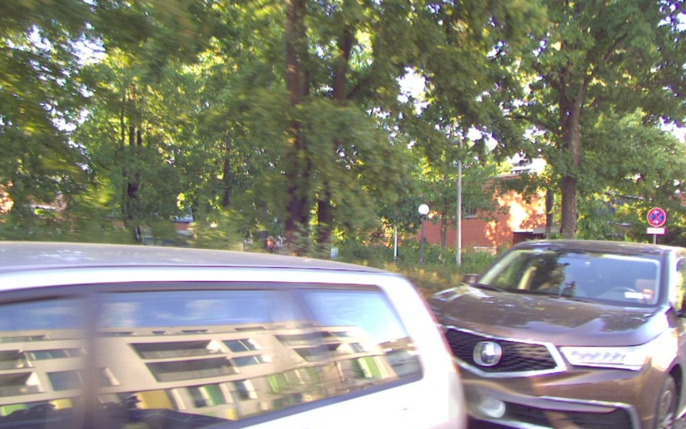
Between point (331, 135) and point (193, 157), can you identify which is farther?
point (193, 157)

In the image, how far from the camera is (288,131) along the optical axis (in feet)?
28.4

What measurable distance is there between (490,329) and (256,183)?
5147 millimetres

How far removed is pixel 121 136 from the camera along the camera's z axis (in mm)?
22393

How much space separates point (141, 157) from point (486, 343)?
18950mm

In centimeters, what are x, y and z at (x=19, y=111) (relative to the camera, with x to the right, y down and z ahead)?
(-416, -129, 750)

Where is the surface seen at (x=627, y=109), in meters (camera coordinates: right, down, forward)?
(7.46, -2.63, 17.81)

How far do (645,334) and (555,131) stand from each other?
496 inches

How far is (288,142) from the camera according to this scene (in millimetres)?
7844

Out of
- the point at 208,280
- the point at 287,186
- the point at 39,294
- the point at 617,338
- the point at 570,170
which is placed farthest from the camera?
the point at 570,170

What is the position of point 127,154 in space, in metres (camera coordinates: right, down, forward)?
(-7.53, -2.05, 20.70)

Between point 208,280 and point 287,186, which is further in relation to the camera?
point 287,186

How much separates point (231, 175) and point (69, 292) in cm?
2443

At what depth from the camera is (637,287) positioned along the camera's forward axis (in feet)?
21.3

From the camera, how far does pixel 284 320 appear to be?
3229 millimetres

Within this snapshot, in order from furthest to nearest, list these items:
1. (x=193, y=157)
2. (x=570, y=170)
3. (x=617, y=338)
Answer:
(x=193, y=157) → (x=570, y=170) → (x=617, y=338)

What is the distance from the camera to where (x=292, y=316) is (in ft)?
10.7

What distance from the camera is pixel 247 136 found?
31.3 feet

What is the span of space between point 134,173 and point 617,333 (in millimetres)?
18668

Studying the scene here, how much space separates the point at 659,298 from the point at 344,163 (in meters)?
5.92

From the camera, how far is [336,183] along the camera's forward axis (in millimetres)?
8238

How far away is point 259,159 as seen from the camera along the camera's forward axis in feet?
46.4

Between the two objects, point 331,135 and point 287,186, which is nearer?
point 331,135
